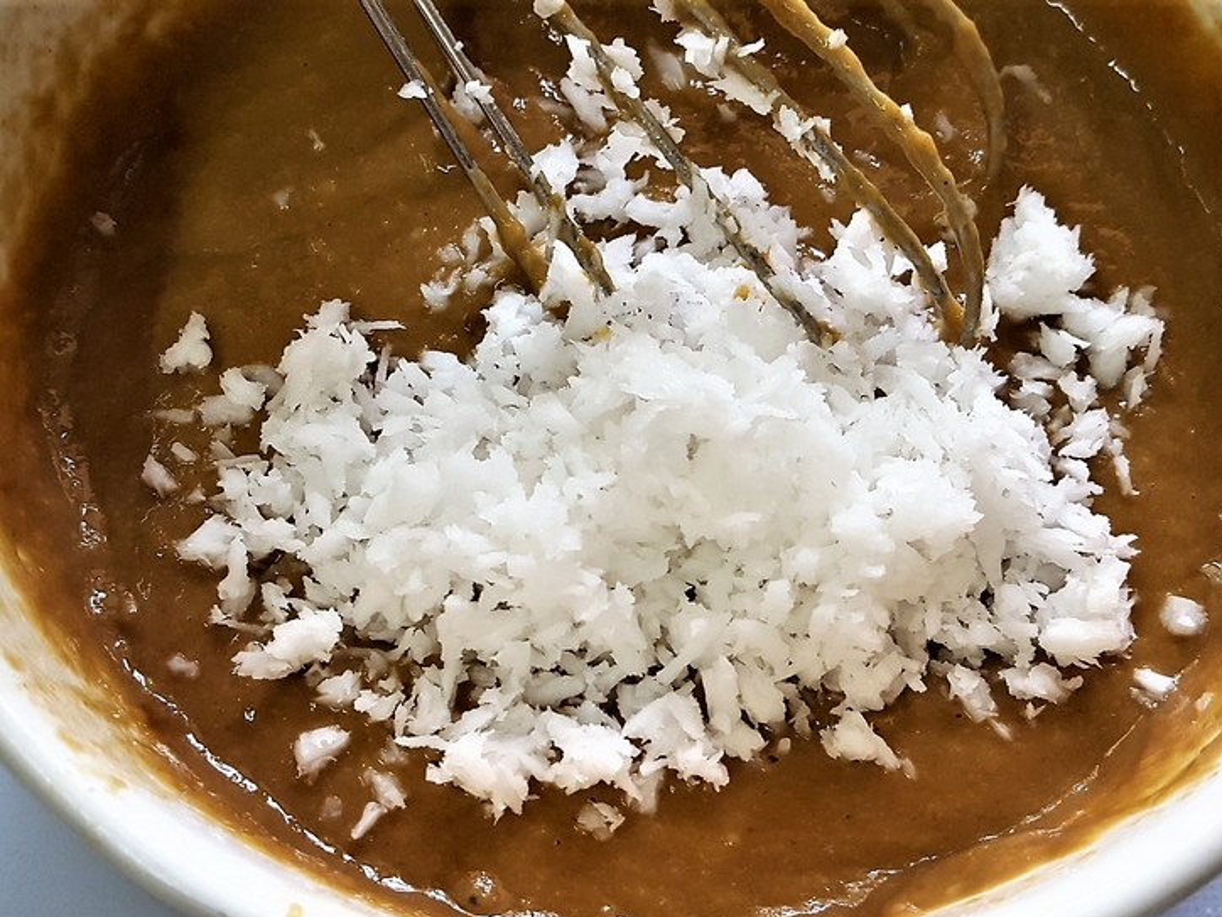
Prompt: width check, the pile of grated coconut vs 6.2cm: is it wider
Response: yes

